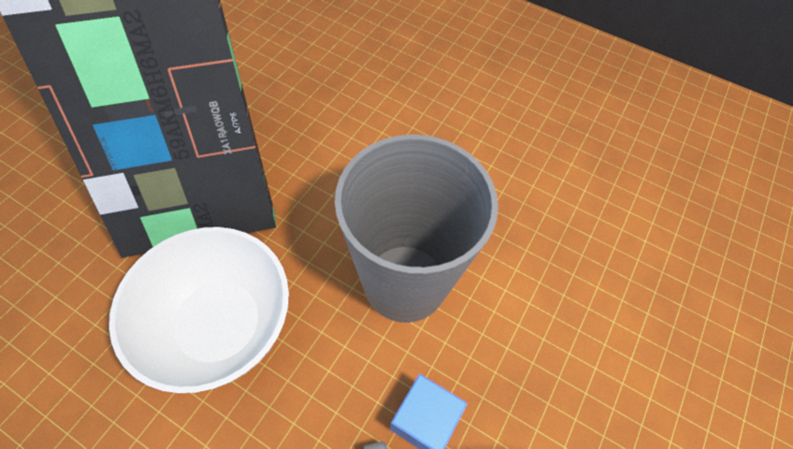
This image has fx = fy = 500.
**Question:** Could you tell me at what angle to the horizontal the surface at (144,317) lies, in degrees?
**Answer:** Around 56°.

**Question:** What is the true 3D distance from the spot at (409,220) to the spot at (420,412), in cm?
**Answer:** Around 11.7 centimetres.

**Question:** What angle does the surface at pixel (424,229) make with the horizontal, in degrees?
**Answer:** Around 83°.

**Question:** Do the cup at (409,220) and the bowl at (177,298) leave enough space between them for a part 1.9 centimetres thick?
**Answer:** Yep.

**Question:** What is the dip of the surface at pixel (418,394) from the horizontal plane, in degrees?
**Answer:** Around 0°.

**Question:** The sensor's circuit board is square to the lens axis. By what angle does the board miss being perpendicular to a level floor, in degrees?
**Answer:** Around 61°.

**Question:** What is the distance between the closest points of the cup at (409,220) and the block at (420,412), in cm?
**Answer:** Around 3.6 centimetres.

